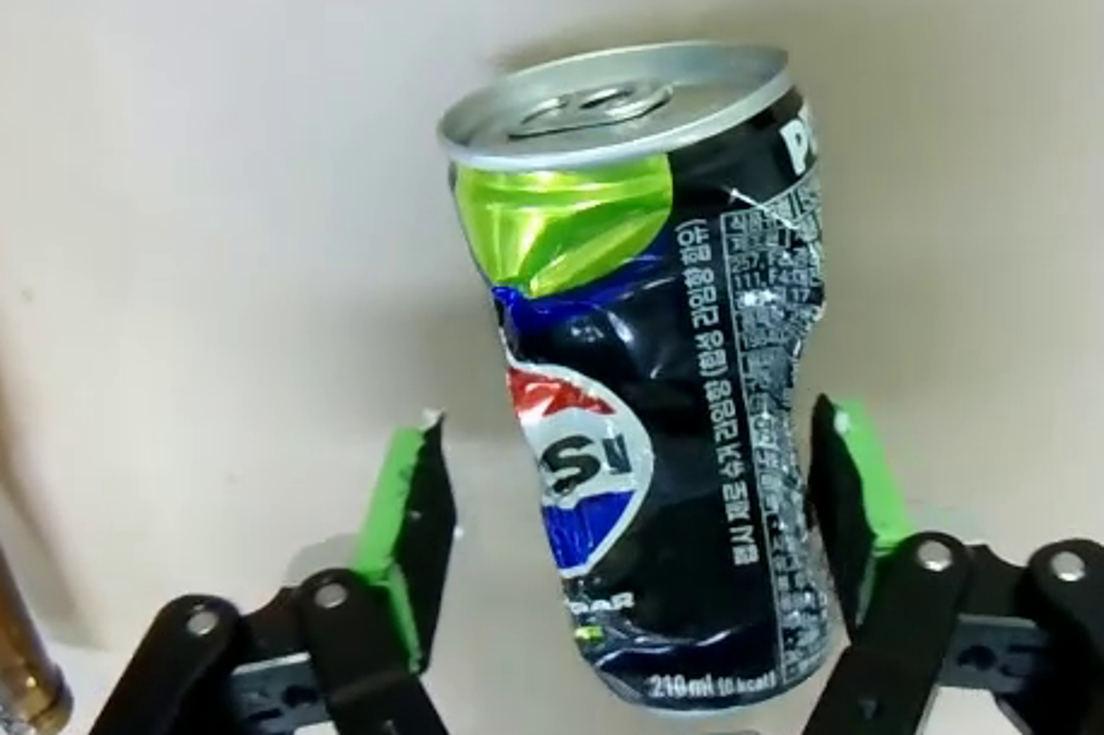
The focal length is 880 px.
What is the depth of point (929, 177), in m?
0.153
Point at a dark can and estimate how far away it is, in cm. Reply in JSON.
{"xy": [635, 186], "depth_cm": 10.8}
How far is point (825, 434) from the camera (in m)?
0.136
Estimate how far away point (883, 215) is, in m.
0.157
